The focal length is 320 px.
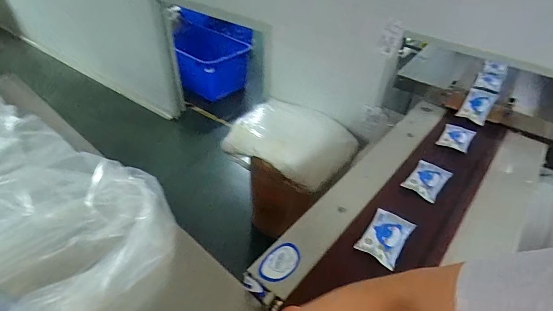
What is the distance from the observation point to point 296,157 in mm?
1351

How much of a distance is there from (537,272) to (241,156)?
4.156ft

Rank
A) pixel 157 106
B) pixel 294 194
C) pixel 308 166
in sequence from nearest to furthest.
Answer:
1. pixel 308 166
2. pixel 294 194
3. pixel 157 106

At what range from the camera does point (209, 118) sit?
2.56m

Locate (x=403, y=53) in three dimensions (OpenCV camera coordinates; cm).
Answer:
(46.5, -37.3, 117.7)

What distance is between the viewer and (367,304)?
0.41m

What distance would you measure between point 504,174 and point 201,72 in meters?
2.23

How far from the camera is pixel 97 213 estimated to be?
0.77 m

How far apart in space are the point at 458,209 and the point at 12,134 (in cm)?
133.5

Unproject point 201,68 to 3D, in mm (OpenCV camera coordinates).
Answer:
(-605, -699, 2591)

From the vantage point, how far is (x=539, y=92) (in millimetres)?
1066

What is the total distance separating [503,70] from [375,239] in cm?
89.9

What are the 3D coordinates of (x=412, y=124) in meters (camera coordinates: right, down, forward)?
(0.456, -0.104, 1.077)

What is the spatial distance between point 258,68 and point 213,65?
1.176 ft

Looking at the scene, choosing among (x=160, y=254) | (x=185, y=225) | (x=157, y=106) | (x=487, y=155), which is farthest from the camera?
(x=157, y=106)

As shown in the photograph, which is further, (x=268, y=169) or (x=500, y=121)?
(x=268, y=169)

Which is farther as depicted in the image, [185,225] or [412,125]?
[185,225]

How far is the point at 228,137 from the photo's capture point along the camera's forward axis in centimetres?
142.5

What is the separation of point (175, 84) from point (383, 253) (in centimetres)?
202.4

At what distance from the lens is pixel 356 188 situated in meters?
0.86

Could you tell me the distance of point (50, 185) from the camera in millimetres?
771

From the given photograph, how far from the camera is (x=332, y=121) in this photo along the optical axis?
1581mm

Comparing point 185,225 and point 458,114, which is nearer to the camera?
point 458,114
